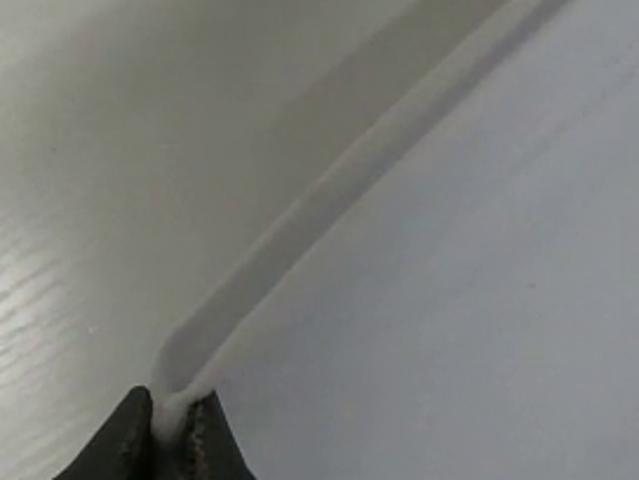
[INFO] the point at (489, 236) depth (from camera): 9 in
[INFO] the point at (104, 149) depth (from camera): 8 in
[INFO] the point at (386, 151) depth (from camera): 9 in
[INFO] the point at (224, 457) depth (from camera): 4 in
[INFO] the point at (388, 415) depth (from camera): 9 in
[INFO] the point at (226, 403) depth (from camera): 9 in
